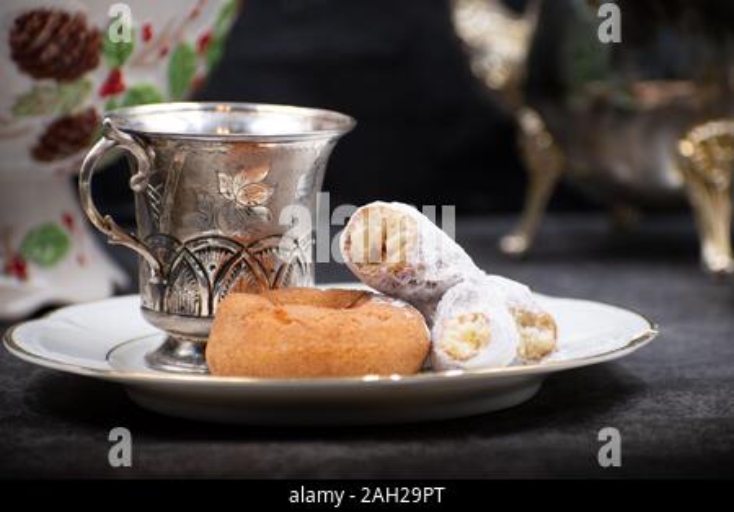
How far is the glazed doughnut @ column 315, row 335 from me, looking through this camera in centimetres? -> 71.7 cm.
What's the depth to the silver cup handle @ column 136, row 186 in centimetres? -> 77.2 cm or so.
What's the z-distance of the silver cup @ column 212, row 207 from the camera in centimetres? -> It's 77.0 cm away.
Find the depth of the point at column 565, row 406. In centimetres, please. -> Maybe 75.9 cm.
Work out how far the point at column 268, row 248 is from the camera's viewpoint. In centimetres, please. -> I'd say 77.8 cm.
